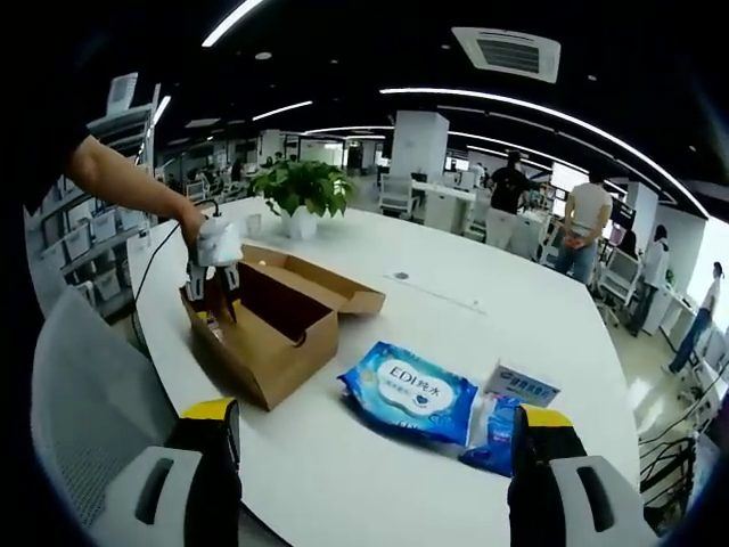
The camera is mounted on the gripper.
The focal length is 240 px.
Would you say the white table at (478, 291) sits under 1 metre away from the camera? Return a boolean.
true

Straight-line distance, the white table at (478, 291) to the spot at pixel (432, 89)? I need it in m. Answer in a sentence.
The vector from the white table at (478, 291) to the spot at pixel (432, 89) has a length of 4.23 metres.

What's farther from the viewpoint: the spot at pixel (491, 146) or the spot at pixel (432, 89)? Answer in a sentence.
Seen from the camera, of the spot at pixel (491, 146) and the spot at pixel (432, 89) the further one is the spot at pixel (491, 146).

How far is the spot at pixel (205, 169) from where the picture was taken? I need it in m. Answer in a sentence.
Seen from the camera, the spot at pixel (205, 169) lies at a depth of 4.23 metres.

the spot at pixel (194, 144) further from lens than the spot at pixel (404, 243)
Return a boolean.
true

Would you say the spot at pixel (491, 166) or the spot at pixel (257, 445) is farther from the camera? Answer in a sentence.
Of the two, the spot at pixel (491, 166) and the spot at pixel (257, 445), the farther is the spot at pixel (491, 166).

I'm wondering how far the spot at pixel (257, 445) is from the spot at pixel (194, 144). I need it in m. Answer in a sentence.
The Euclidean distance from the spot at pixel (194, 144) to the spot at pixel (257, 445) measures 6.60 metres.

